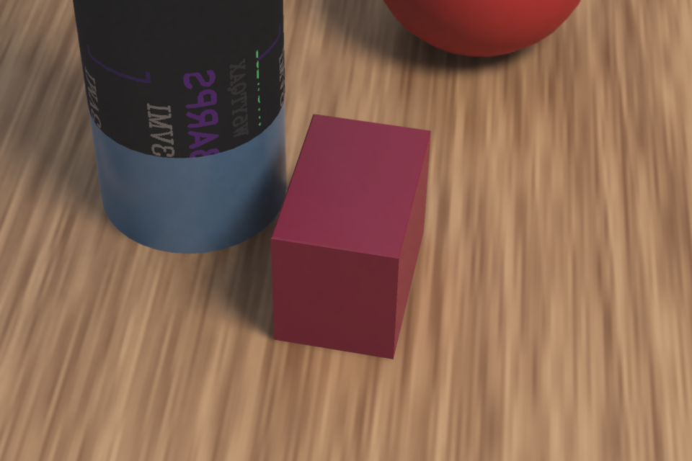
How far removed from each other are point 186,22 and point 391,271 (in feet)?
0.285

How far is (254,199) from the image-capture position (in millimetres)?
452

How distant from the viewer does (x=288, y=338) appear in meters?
0.430

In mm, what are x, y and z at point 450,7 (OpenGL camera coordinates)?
(35, 74, -488)

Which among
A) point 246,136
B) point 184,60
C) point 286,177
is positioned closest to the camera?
point 184,60

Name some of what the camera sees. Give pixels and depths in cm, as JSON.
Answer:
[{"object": "block", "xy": [349, 235], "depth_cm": 40.2}]

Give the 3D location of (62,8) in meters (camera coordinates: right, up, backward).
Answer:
(-0.105, 0.083, -0.546)

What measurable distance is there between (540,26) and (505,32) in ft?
0.044

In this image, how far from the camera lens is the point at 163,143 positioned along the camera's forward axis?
425mm

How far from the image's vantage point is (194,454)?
402mm

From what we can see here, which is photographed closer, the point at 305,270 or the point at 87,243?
the point at 305,270

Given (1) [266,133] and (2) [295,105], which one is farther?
(2) [295,105]

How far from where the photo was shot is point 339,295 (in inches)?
16.23

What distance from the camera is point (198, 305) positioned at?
0.441 meters

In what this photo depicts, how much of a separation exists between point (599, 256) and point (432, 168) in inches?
2.53

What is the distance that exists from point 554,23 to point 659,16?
2.53 inches

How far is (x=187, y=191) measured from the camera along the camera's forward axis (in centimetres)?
43.8

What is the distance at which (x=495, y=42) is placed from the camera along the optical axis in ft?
1.636
